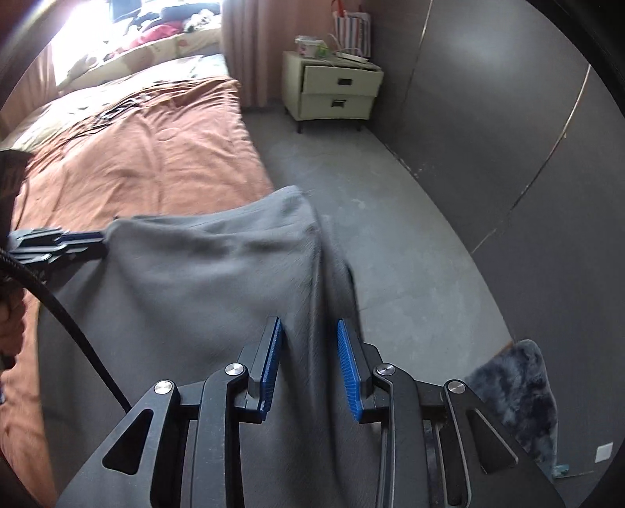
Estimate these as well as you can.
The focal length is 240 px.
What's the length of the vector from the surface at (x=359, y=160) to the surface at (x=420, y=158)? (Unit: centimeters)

About 28.8 cm, straight-line.

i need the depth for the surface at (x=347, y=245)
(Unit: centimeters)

81.5 cm or so.

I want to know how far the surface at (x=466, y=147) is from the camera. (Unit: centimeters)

Roughly 73.6 cm from the viewpoint.

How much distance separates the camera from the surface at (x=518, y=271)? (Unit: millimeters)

It's about 665 mm away.

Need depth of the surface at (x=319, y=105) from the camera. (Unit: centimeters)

Around 105.7 cm.

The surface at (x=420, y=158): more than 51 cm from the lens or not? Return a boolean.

True

